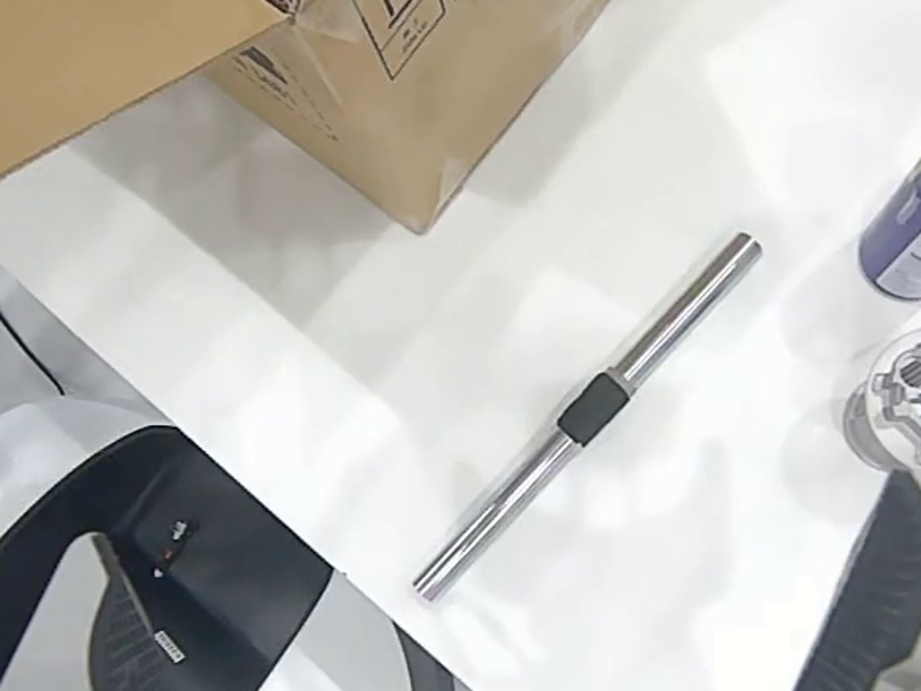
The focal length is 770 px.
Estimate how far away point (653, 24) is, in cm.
37.9
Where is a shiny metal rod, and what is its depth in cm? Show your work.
Location: (610, 389)
Edges: (418, 594), (753, 238)
Size in pixels = √((753 - 418)² + (594 - 238)²) = 489 px
Actual size ≈ 23.2 cm
Distance = focal length · actual size / size in pixels = 770 · 23.2 / 489 = 36.5 cm
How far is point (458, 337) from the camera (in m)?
0.38
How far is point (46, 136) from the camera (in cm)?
19.6
